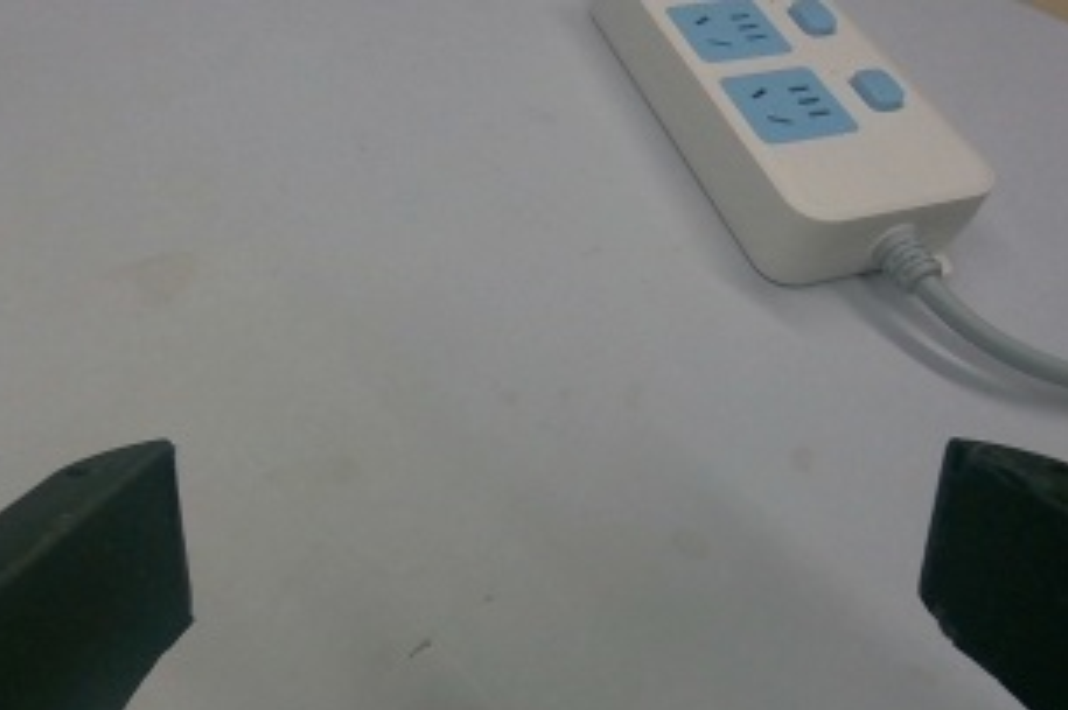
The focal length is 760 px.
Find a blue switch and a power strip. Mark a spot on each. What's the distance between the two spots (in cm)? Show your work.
Blue switch: pixel (877, 85), depth ≈ 24.1 cm
Power strip: pixel (828, 162), depth ≈ 22.4 cm
Gap in the image plane ≈ 3.8 cm
Depth gap = 24.1 − 22.4 = 1.7 cm
Total distance = √(gap in the image plane² + depth gap²) = √(3.8² + 1.7²) = 4.2 cm
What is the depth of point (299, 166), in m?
0.254
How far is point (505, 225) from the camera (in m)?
0.244
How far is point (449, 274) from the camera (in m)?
0.231
